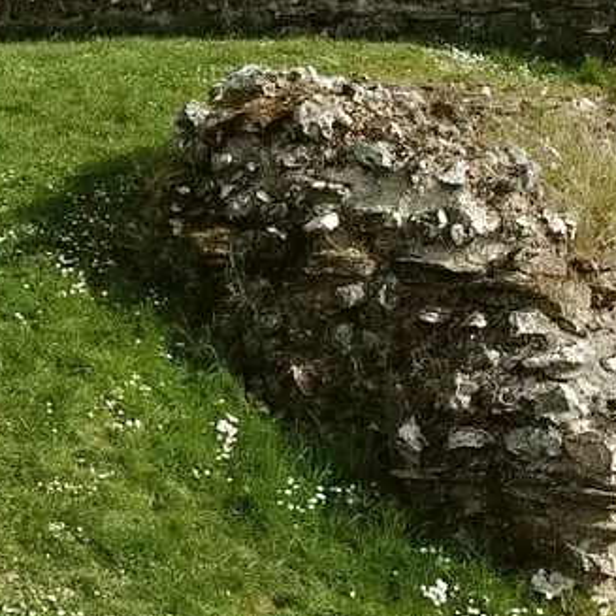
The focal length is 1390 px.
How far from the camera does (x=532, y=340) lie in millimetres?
10353

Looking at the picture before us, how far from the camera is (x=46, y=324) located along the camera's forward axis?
11.3 meters

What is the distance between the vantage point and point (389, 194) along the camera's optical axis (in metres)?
11.5

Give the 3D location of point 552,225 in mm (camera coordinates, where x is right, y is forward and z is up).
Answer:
(1970, 11294, 672)

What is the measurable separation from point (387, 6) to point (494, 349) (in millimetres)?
11592

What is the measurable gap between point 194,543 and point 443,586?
5.70ft

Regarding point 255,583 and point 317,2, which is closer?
point 255,583

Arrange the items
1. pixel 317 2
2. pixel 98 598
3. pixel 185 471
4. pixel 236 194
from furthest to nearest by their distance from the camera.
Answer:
pixel 317 2 → pixel 236 194 → pixel 185 471 → pixel 98 598

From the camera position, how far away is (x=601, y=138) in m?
14.6

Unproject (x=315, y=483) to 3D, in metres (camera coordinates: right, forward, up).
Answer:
(0.05, 10.37, -1.29)

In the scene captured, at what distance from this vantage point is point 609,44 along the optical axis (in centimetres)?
1978

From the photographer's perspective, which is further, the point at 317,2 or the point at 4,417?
the point at 317,2

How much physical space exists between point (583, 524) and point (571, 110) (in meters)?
6.27

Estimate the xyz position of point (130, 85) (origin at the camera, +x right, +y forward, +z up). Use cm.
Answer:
(-213, 1656, 267)

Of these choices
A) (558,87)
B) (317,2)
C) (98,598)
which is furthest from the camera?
(317,2)

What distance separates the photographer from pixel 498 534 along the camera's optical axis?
1014cm

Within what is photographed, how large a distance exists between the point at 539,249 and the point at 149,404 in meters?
3.26

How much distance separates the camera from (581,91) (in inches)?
672

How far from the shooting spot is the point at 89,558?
8.95 metres

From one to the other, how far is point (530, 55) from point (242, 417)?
10.9 meters

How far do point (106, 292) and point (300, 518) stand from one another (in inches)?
120

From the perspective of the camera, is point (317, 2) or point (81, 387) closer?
point (81, 387)

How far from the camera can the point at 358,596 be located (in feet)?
31.0
